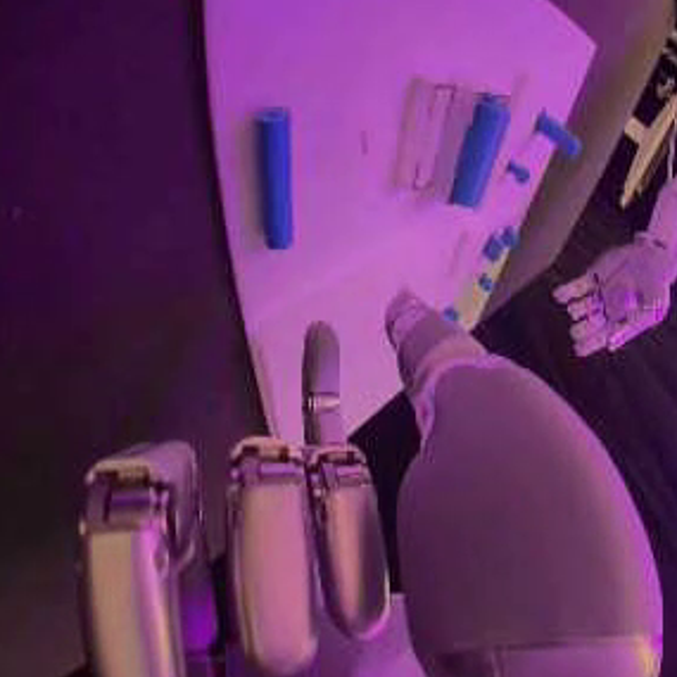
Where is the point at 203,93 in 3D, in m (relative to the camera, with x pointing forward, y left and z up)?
(0.106, 0.052, 0.075)

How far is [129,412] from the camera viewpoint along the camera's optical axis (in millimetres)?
162

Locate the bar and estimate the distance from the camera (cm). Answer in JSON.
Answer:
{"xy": [274, 174], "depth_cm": 12.8}

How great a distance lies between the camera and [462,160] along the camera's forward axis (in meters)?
0.20

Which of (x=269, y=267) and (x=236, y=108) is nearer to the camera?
(x=236, y=108)

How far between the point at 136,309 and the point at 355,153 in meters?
0.13

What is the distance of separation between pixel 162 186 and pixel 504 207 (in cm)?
32.7

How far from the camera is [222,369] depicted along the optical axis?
0.20 meters

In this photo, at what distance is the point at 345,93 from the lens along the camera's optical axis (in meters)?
0.14

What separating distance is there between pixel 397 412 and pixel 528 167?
0.31 m

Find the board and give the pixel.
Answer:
(350, 13)

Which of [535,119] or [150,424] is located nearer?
[150,424]

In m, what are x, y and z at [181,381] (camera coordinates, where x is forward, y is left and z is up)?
(0.178, 0.093, -0.017)

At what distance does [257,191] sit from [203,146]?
0.03 meters

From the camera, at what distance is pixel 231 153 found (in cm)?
12.6

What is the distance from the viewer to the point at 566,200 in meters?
0.49

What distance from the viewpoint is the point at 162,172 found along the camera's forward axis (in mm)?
113

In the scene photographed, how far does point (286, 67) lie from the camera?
11.9 centimetres

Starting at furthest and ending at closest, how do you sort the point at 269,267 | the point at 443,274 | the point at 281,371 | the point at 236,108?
the point at 443,274
the point at 281,371
the point at 269,267
the point at 236,108
